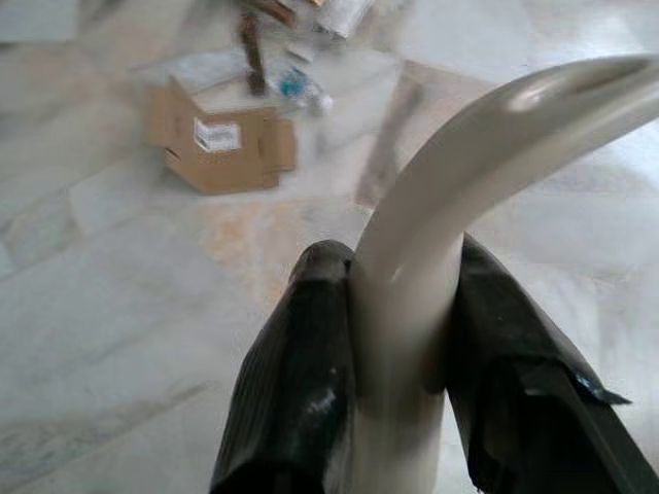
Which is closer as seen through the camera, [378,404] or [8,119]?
[378,404]

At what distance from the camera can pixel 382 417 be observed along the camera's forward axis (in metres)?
0.07

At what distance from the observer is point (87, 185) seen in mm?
777

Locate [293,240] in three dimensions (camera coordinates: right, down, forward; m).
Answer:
(-0.061, -0.003, 0.695)

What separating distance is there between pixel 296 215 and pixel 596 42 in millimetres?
697

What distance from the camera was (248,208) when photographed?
0.72 m

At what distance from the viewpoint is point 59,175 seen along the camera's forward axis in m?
0.78

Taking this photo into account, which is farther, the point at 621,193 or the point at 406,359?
the point at 621,193

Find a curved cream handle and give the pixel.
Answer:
(484,135)

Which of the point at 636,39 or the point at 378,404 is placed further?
the point at 636,39

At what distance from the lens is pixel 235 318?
662mm

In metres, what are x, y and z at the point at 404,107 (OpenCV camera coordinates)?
(0.138, -0.253, 0.776)

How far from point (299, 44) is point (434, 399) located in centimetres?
84.9

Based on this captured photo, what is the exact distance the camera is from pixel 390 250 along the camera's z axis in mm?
64

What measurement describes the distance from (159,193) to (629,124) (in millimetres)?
791

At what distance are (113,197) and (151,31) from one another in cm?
35.1

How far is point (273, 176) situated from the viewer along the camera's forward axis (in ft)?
2.39

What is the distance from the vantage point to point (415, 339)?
0.07 m
